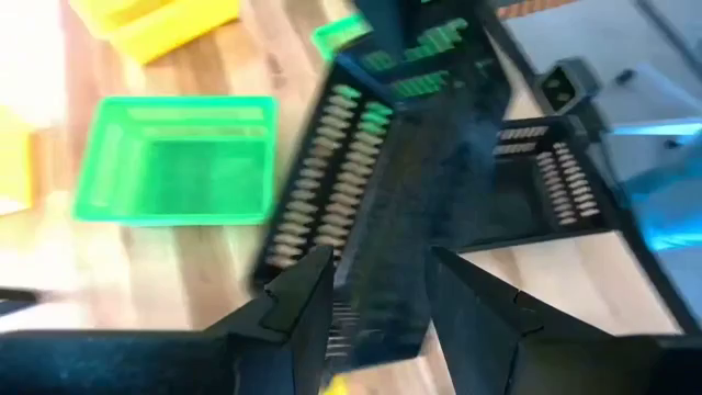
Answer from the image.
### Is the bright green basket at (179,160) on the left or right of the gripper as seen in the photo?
Confirmed: left.

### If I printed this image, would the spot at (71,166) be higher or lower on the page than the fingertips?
The spot at (71,166) is higher in the image.

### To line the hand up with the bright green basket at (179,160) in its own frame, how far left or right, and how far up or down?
It's 18.5 cm left and 2.8 cm down in the gripper's frame.

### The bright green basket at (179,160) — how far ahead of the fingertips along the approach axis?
Approx. 24.8 cm.

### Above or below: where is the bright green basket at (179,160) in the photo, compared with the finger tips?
The bright green basket at (179,160) appears above the finger tips in the photo.

